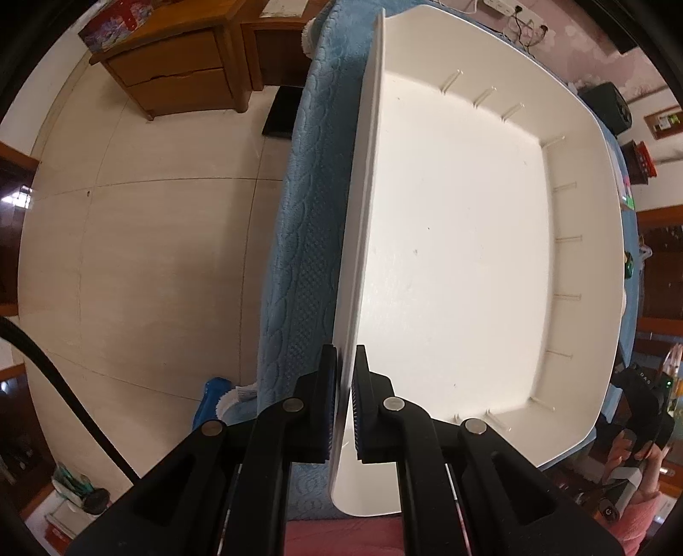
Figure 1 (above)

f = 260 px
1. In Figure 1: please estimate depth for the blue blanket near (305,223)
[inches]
6.9
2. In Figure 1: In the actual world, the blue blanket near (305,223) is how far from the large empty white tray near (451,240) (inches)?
4.4
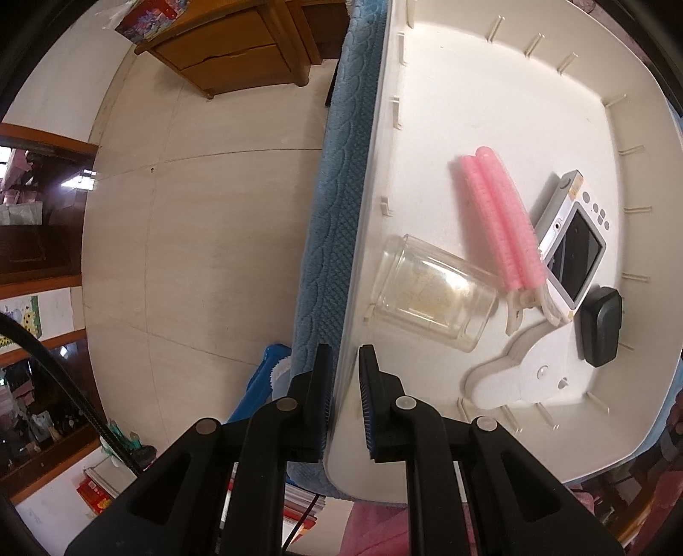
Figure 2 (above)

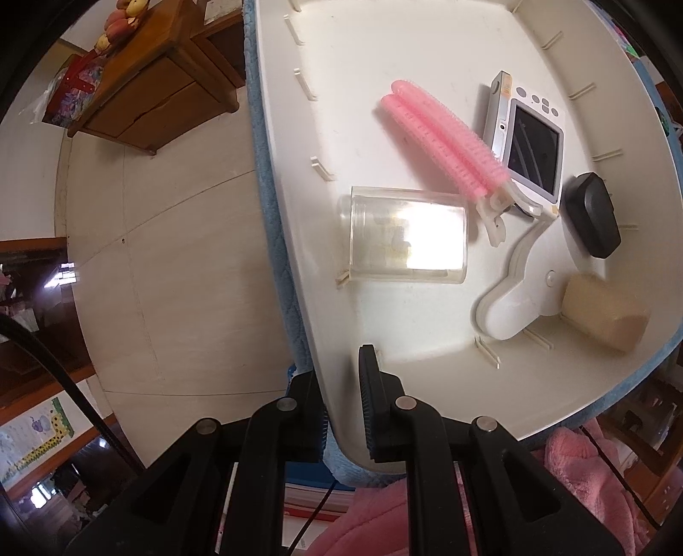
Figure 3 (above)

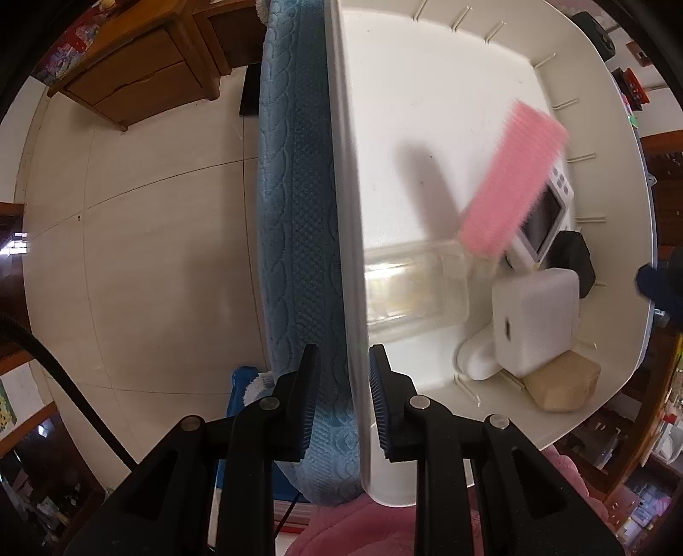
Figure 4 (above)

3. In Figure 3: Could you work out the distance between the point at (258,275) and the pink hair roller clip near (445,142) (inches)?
33.6
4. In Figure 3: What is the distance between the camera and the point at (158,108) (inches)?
23.1
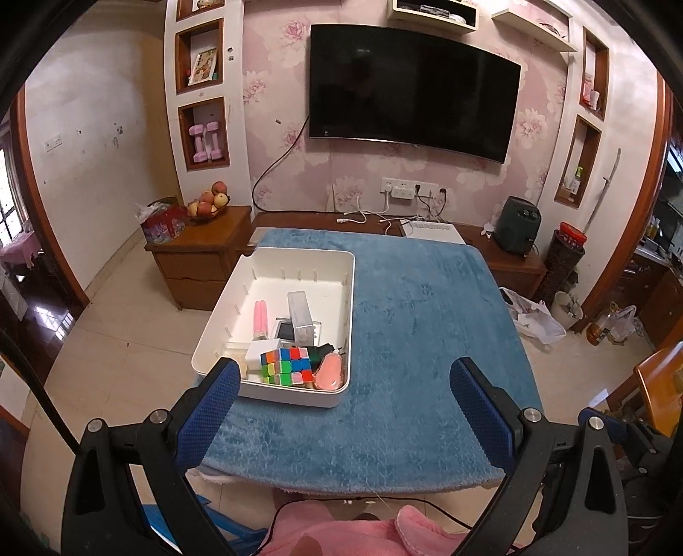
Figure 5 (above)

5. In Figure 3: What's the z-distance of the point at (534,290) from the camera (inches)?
5.2
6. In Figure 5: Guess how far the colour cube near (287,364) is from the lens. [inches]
13.8
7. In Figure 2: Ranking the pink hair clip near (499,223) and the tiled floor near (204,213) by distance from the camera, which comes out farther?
tiled floor
